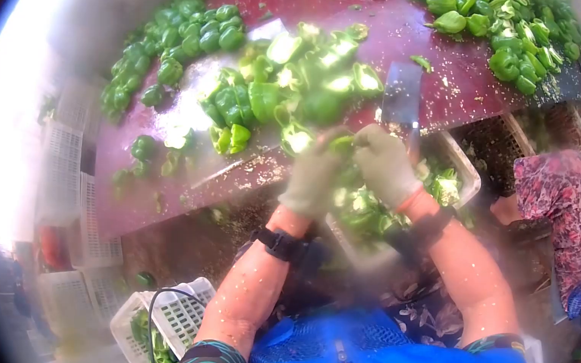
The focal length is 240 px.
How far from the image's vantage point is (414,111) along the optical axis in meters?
0.446

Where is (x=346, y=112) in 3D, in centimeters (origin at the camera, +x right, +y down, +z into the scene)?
(12.1, -15.6, 49.7)

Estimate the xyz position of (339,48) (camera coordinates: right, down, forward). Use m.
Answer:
(0.105, -0.317, 0.481)

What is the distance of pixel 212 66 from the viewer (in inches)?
25.13

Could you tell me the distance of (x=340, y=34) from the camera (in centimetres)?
48.1

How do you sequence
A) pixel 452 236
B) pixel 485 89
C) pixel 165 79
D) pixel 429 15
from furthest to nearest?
pixel 165 79 > pixel 429 15 > pixel 485 89 > pixel 452 236

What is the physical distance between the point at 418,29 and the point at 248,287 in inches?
27.50

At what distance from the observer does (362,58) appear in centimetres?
50.6

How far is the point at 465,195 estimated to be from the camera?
1.329 ft

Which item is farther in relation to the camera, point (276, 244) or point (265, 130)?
point (265, 130)

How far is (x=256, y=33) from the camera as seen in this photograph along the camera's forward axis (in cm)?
60.6

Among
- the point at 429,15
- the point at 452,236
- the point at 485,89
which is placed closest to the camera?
the point at 452,236

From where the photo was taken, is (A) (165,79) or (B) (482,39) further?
(A) (165,79)

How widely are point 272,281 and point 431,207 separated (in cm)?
23.1

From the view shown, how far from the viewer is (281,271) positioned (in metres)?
0.306

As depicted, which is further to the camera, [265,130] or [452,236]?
[265,130]

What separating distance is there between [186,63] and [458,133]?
0.984m

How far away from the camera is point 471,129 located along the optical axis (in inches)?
23.88

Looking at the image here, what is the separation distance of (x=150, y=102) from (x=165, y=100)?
6.1 cm

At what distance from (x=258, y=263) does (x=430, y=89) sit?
19.95 inches

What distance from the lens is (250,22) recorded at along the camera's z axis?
24.86 inches

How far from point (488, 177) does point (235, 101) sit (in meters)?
0.842

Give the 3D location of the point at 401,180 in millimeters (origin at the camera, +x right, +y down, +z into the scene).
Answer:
(135, -2, 264)
